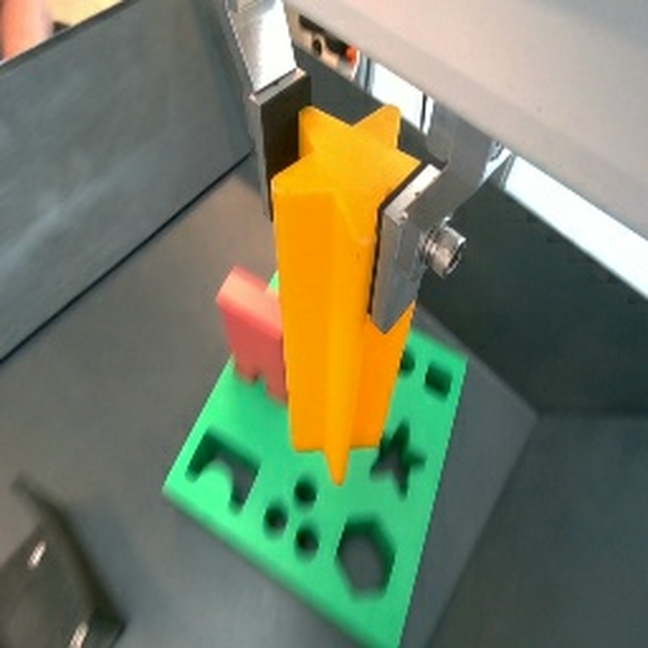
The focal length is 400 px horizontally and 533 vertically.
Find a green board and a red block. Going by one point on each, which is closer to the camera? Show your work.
Green board: pixel (353, 550), depth ≈ 39.1 cm
Red block: pixel (251, 312), depth ≈ 32.5 cm
Comparison: 32.5 < 39.1
Closer: red block
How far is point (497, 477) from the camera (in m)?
0.426
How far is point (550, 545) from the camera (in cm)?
34.8
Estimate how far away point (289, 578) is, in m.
0.336
